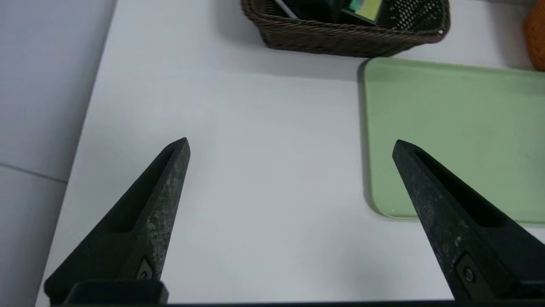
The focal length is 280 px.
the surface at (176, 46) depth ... 17.9 inches
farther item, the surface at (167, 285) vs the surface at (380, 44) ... The surface at (380, 44)
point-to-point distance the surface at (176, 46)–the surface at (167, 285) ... 14.4 inches
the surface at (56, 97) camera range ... 15.0 inches
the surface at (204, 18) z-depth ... 18.7 inches
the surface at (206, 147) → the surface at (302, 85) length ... 7.3 inches
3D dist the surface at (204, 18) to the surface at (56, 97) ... 10.2 inches
